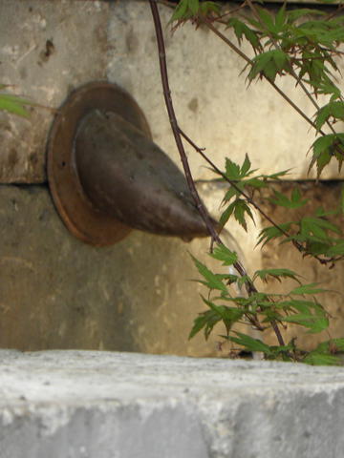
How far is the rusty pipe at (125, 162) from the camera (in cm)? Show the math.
Edges: (103, 80), (103, 246)
True size ≈ 17.9 cm
Size in pixels = 246 − 80 = 166 px
Focal length ≈ 4700 px
Depth = focal length × true size / size in pixels = 4700 × 17.9 / 166 = 506.8 cm
